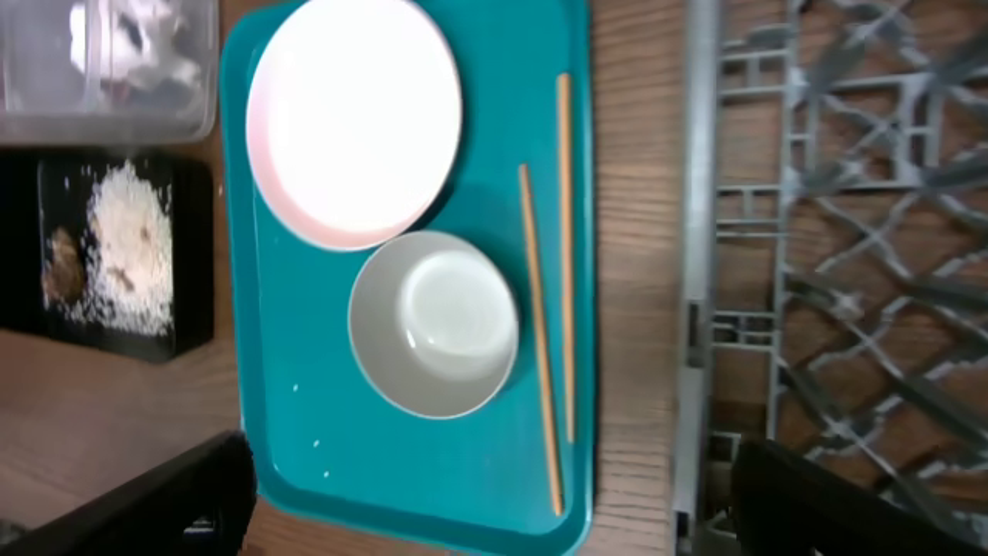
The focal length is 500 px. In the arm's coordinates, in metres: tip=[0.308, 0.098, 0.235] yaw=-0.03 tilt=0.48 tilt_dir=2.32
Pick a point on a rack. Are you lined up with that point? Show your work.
Rack: pixel (835, 232)
Going straight down, the gripper lands at: (620, 297)
Gap right in the image ≈ 0.115 m
Gap up in the image ≈ 0.043 m
Image right, in the arm's axes = (cos(yaw), sin(yaw)) = (cos(-0.03), sin(-0.03)) = (1.000, -0.030)
Image up, in the arm's axes = (-sin(yaw), cos(yaw)) = (0.030, 1.000)
Move = gap right × image right + gap up × image up = 0.115 × (1.000, -0.030) + 0.043 × (0.030, 1.000) = (0.116, 0.040) m
Target = tip + move = (0.308, 0.098) + (0.116, 0.040) = (0.424, 0.138) m
Length of the move = √(0.116² + 0.040²) = 0.123 m
Lined up (within 0.02 m)? 0.123 ≥ 0.02, so no
